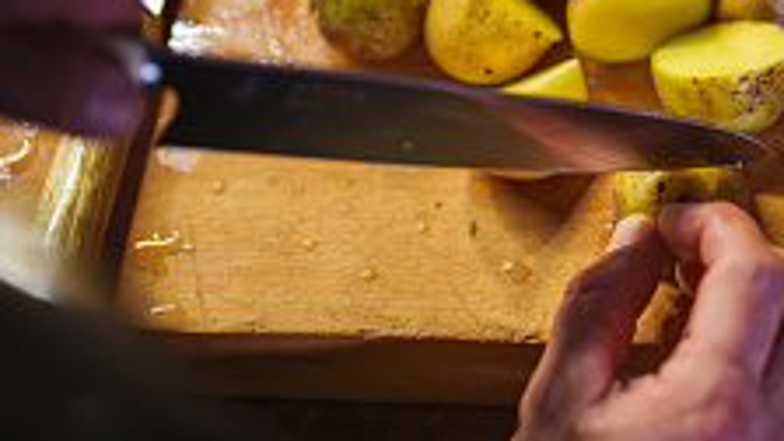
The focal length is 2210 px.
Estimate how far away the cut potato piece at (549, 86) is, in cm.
72.6
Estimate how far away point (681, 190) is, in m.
0.696
